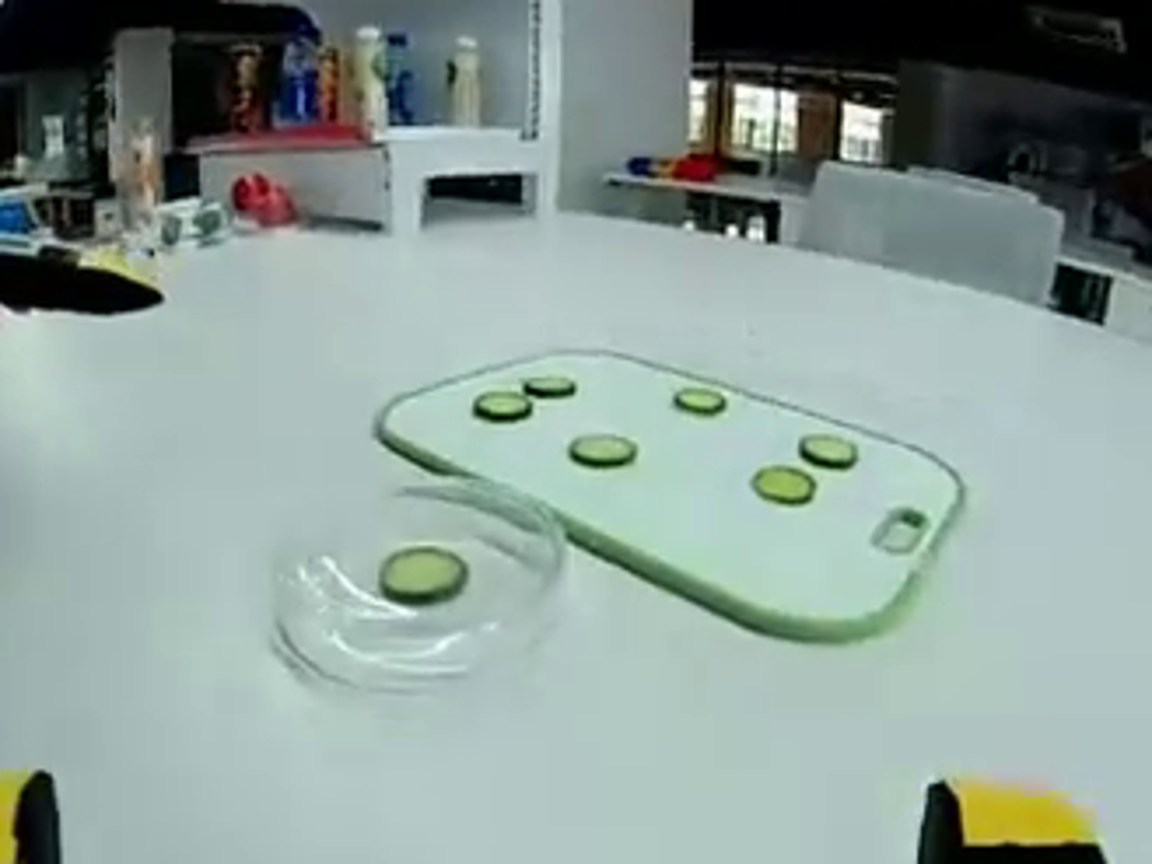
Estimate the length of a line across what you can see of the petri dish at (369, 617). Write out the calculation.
Real size ≈ 10.7 cm
Edges: (274, 585), (558, 585)
Size in the image = 558 − 274 = 284 px
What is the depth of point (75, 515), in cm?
31.2
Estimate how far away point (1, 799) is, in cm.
8.3
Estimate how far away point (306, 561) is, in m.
0.28
